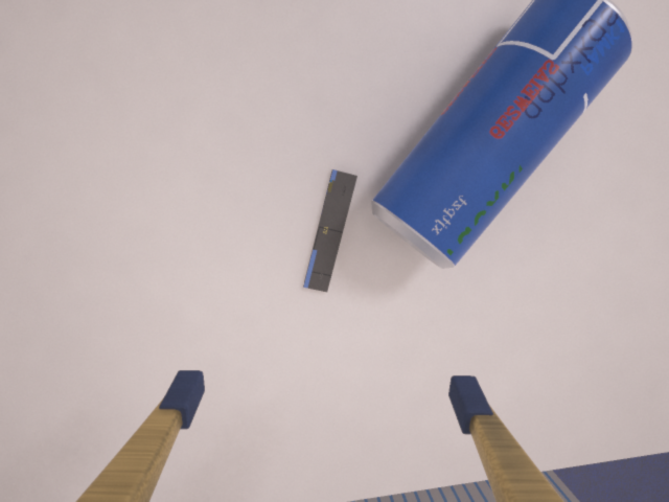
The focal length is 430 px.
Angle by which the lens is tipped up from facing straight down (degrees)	14
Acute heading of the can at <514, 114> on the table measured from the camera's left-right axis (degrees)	51
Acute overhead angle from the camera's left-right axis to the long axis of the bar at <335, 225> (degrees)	76
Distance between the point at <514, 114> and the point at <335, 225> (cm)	10
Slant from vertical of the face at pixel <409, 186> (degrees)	36
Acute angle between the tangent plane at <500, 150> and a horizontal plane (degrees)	5
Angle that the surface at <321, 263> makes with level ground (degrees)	0
